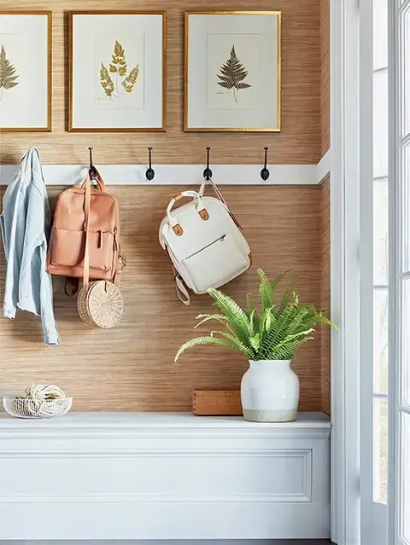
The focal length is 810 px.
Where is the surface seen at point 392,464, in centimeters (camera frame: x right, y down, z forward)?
(48, 49, 208)

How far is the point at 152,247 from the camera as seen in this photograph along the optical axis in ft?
10.5

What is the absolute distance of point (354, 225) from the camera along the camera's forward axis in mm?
2732

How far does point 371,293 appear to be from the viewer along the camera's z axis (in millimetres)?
2605

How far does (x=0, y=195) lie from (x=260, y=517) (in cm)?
158

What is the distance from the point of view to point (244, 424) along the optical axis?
2824 mm

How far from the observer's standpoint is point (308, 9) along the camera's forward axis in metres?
3.24

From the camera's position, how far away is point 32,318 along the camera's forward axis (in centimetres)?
318

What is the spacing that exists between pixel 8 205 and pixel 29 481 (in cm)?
102

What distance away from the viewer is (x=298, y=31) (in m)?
3.23

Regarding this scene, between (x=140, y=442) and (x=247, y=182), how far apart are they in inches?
42.7

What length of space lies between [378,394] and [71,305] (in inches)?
49.9

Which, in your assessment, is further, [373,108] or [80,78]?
[80,78]

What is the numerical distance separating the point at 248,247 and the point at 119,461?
925 millimetres

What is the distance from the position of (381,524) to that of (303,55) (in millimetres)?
1805

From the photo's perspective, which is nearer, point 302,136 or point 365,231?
point 365,231

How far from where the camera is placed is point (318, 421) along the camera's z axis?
2871 millimetres

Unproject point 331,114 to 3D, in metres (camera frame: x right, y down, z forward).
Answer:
(0.45, -0.56, 2.88)

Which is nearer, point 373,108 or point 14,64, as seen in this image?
point 373,108

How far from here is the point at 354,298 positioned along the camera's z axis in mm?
2711

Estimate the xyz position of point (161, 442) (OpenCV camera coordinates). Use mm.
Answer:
(-151, 593, 2834)
